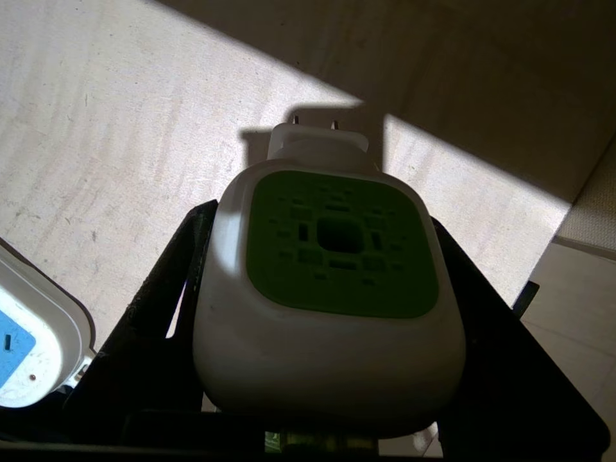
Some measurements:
**Question:** Measure the straight-line distance from the point at <589, 323> to the point at <74, 335>. [cm]
**Answer:** 108.7 centimetres

**Question:** Measure the straight-line distance from the point at <205, 364> to the point at <382, 139>. [cm]
**Answer:** 15.2 centimetres

**Question:** Measure the straight-line distance from the point at <335, 287> to the point at <447, 167>. [cm]
**Answer:** 14.5 centimetres

**Question:** Pick the farther one: the point at <589, 323> or the point at <447, 167>.
**Answer:** the point at <589, 323>

**Question:** Which has the lower depth value, the point at <74, 335> or the point at <335, 287>?
**Answer:** the point at <335, 287>

**Question:** The point at <97, 321> — depth (cm)?
**Answer:** 21.1 centimetres

